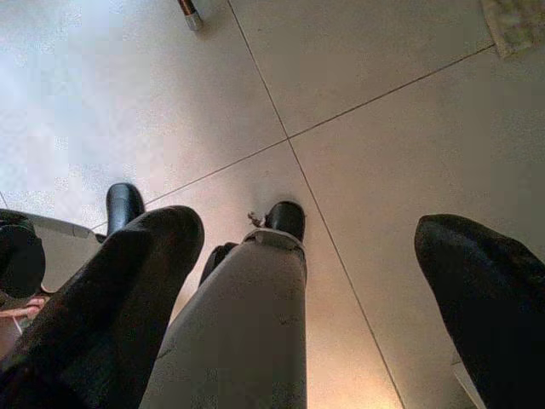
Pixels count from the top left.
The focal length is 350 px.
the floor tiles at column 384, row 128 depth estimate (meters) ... 0.589
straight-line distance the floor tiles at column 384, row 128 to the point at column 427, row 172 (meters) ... 0.107
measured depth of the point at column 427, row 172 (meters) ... 0.591
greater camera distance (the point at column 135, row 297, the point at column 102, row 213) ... point at column 102, row 213
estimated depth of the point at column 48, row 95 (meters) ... 0.635
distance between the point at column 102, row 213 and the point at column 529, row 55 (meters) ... 0.790
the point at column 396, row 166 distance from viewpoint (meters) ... 0.594
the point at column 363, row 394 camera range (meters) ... 0.656
